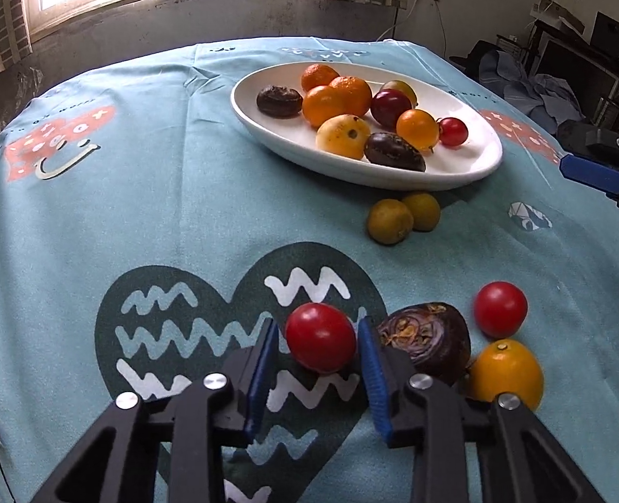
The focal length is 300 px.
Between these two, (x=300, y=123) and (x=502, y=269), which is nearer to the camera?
(x=502, y=269)

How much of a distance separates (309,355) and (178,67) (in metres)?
0.415

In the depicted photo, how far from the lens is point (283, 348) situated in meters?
0.129

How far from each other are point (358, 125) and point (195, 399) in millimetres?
185

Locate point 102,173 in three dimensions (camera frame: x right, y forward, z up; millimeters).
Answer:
(-164, 190, 61)

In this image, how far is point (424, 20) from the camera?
900mm

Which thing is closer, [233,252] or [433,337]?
[433,337]

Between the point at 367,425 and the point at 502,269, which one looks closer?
the point at 367,425

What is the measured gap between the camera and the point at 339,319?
0.118 metres

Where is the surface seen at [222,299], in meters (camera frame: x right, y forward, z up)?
(-0.043, 0.141, -0.023)

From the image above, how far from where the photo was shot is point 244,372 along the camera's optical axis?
0.281 ft

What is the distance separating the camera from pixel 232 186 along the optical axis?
0.636 feet

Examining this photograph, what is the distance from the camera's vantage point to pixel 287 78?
292 millimetres

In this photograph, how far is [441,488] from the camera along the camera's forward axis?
40mm

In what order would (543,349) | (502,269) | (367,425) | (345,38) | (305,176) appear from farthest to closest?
(345,38) > (305,176) > (502,269) > (543,349) > (367,425)

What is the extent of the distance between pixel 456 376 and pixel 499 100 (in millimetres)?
500

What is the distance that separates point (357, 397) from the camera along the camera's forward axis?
0.115m

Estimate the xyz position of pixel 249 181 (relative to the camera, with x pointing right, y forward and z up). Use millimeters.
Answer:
(-41, 199, 48)

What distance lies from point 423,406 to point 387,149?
147 mm

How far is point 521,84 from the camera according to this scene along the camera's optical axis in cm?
76.8

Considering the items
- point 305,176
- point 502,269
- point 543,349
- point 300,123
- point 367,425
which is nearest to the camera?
point 367,425

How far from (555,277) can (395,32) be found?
1183 millimetres

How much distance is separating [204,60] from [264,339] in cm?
48.0
